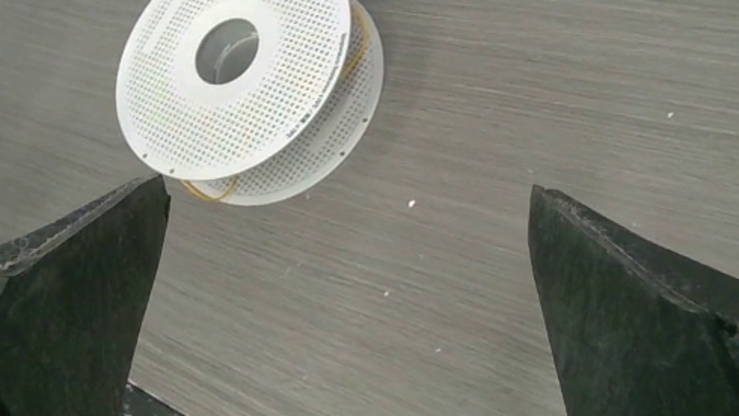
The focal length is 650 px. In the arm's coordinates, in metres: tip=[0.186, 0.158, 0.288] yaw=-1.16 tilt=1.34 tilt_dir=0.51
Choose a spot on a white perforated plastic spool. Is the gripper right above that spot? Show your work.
White perforated plastic spool: at (270, 183)
Where the gripper would land: (544, 338)
Offset right in the picture ≈ -0.189 m
Offset up in the picture ≈ 0.122 m
Picture right, in the arm's axes = (cos(yaw), sin(yaw)) = (cos(-1.16), sin(-1.16)) = (0.399, -0.917)
Picture up, in the arm's axes = (-sin(yaw), cos(yaw)) = (0.917, 0.399)
Move = offset right × picture right + offset up × picture up = -0.189 × (0.399, -0.917) + 0.122 × (0.917, 0.399) = (0.036, 0.222) m
Target = tip + move = (0.186, 0.158) + (0.036, 0.222) = (0.222, 0.380) m
Distance to move = √(0.036² + 0.222²) = 0.225 m
Lined up (within 0.02 m)? 0.225 ≥ 0.02, so no
